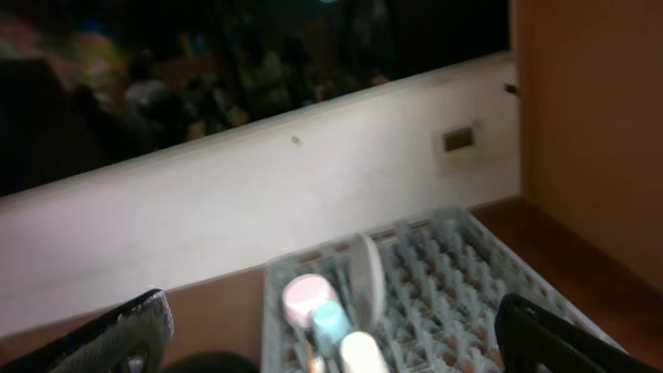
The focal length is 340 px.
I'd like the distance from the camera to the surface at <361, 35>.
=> About 77.6 cm
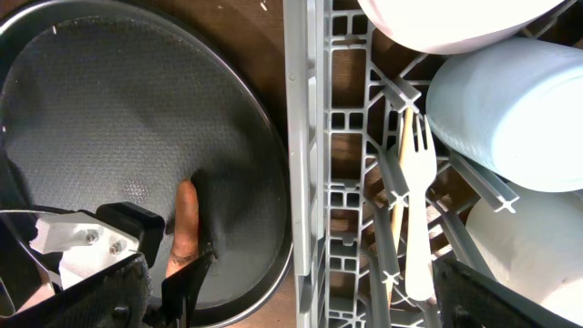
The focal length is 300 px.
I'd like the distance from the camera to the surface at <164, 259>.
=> About 34.0 cm
